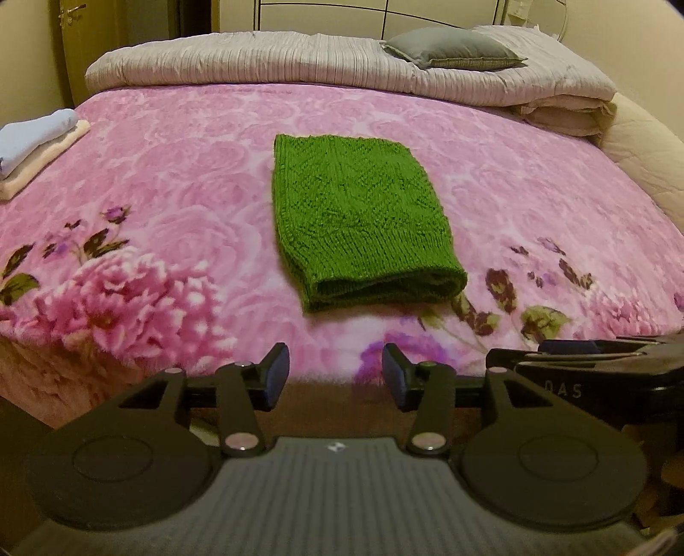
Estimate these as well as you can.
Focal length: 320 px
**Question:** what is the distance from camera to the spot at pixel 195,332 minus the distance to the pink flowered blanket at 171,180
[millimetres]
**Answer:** -163

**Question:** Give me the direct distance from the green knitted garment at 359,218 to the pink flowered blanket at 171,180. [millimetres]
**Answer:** 311

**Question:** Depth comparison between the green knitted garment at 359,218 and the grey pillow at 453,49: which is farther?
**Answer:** grey pillow

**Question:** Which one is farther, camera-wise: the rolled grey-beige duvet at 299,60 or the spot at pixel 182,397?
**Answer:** rolled grey-beige duvet at 299,60

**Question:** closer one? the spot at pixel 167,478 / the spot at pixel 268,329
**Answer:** spot at pixel 167,478

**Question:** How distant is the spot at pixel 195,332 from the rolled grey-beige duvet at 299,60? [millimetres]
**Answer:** 826

